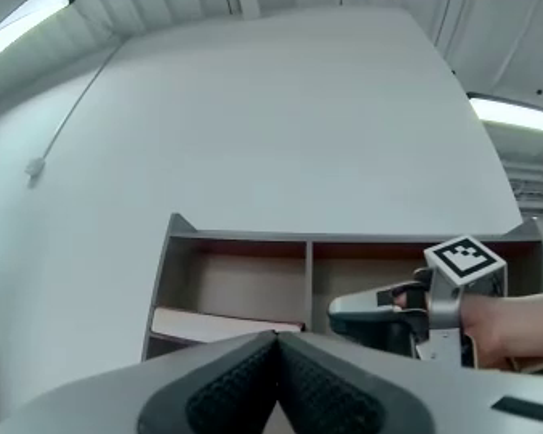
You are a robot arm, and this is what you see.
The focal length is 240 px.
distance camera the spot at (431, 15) Around 1.197 m.
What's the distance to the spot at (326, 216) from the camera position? Around 0.643 m.
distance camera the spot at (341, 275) Around 0.557 m.
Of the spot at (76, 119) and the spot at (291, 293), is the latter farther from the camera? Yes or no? No.
